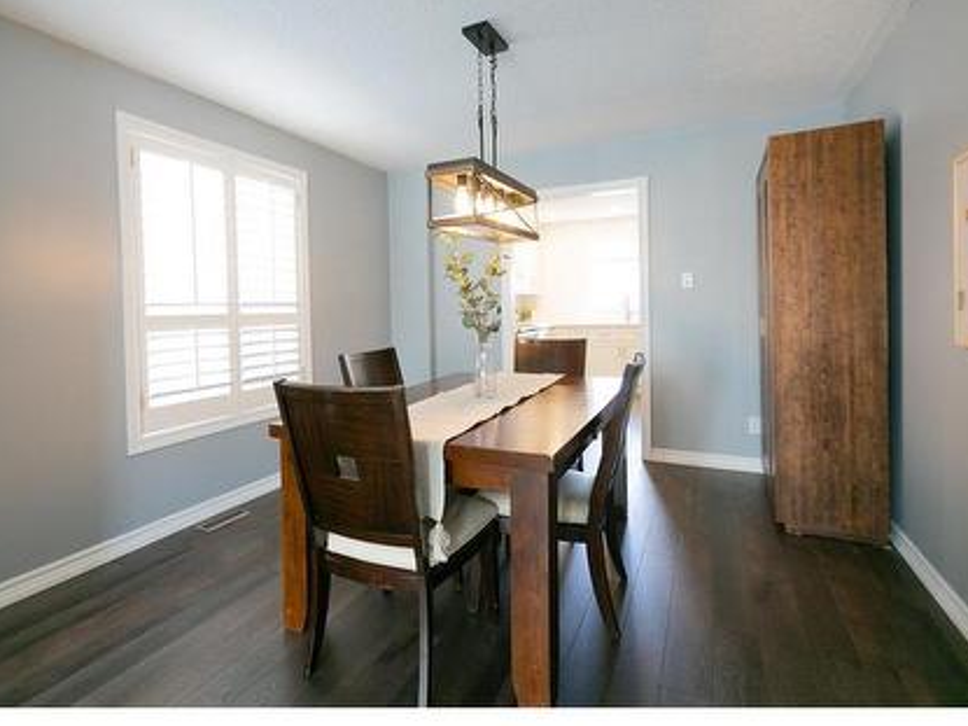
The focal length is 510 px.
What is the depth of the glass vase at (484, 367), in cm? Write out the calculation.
Opposite edges: (487, 336), (486, 398)
True size: about 29.6 cm
Size in pixels = sqrt((487 - 486)^2 + (398 - 336)^2) = 62 px
Distance = focal length * true size / size in pixels = 510 * 29.6 / 62 = 243.5 cm
